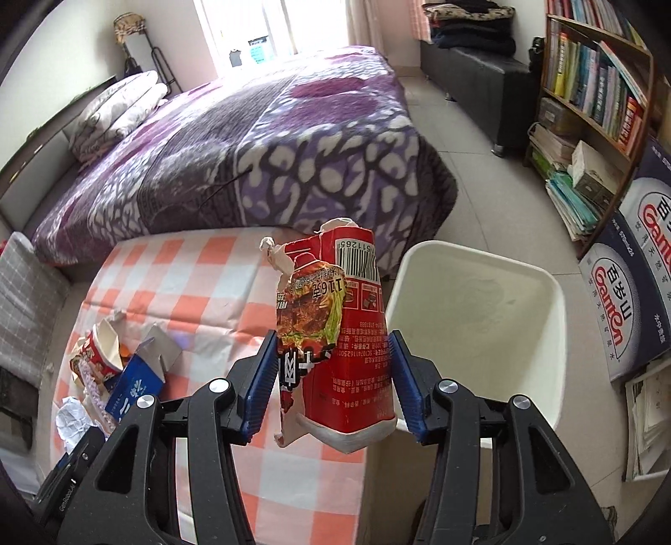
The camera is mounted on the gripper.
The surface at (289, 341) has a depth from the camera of 10.3 cm.
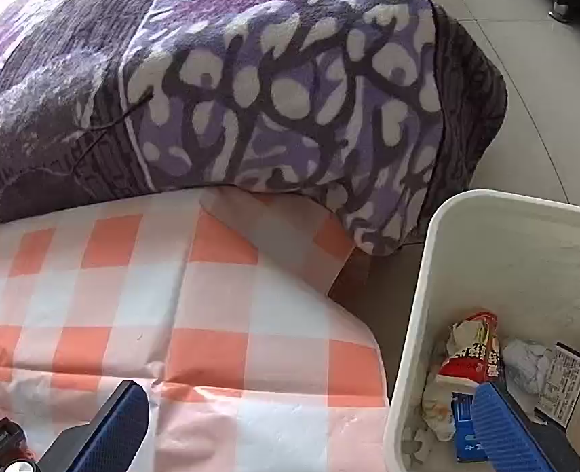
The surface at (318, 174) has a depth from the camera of 34.7 cm.
